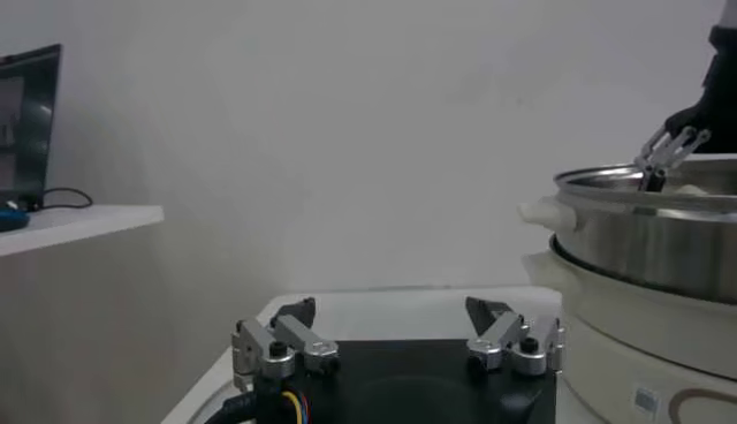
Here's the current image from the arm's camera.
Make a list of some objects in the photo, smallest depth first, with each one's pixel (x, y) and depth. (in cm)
stainless steel steamer: [681, 239]; 26.1 cm
white electric pot: [635, 354]; 29.9 cm
blue computer mouse: [10, 219]; 36.4 cm
black laptop: [28, 81]; 59.7 cm

